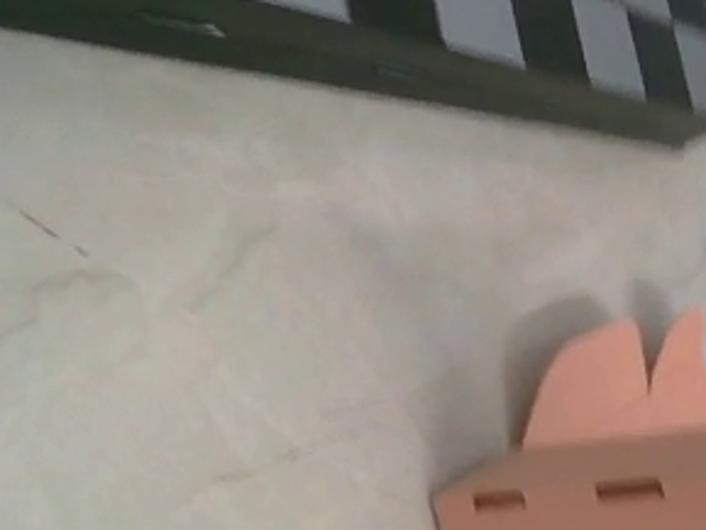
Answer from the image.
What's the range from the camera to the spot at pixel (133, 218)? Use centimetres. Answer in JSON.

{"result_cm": 24.8}

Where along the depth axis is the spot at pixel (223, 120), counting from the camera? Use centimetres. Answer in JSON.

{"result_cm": 27.6}

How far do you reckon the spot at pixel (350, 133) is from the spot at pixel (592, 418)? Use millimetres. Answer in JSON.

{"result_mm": 141}

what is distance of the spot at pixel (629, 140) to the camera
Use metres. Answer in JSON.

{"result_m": 0.427}

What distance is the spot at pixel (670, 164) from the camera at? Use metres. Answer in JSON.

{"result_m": 0.454}

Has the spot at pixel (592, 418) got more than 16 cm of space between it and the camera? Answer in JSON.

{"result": true}

